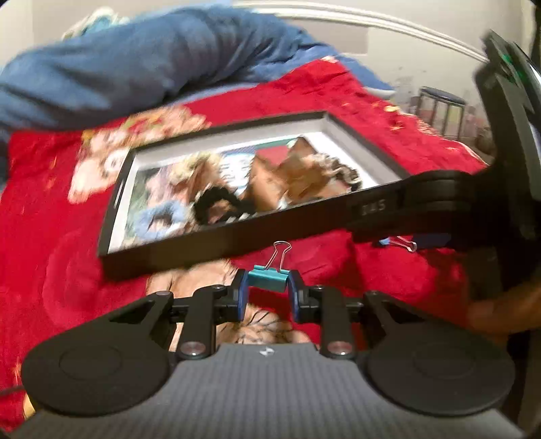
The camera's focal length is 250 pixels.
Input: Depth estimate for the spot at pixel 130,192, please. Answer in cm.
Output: 29.5 centimetres or so.
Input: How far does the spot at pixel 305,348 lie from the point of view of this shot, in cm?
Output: 6.1 centimetres from the camera.
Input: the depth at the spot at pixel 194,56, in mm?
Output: The depth is 596 millimetres.
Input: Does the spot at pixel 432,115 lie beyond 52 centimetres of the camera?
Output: Yes
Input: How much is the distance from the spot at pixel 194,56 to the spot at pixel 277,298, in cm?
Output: They're about 69.4 centimetres apart.
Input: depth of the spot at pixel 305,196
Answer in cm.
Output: 24.3 centimetres from the camera.
